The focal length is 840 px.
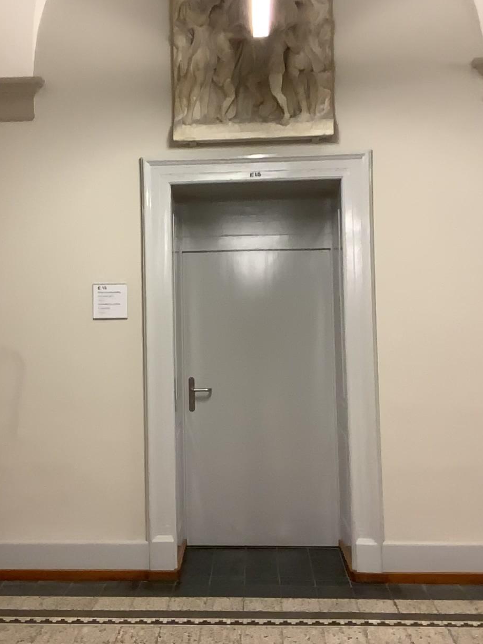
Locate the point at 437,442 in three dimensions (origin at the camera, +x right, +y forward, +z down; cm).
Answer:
(113, 501, 69)

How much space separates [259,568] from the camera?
16.9 feet

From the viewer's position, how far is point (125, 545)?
16.5ft

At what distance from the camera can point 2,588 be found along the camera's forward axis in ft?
15.8

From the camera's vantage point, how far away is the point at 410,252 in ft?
16.4

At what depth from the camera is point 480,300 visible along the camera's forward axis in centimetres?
499

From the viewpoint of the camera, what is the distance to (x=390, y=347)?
16.4 ft

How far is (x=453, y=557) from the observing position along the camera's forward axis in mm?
4974

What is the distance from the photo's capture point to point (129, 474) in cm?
506

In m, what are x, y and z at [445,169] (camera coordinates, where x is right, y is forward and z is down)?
(1.21, 4.98, -0.90)

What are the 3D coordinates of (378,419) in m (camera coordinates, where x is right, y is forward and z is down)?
(0.80, 5.02, 0.56)

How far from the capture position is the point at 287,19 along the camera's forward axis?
4.22 meters
